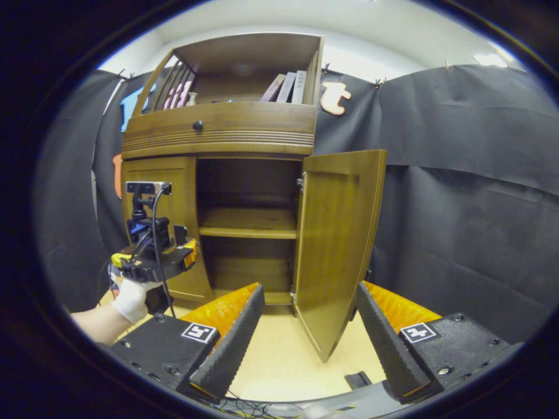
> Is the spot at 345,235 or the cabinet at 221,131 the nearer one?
the spot at 345,235
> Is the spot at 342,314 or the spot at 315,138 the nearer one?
the spot at 342,314
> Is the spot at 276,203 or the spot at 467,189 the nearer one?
the spot at 467,189
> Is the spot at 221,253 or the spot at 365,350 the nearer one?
the spot at 365,350
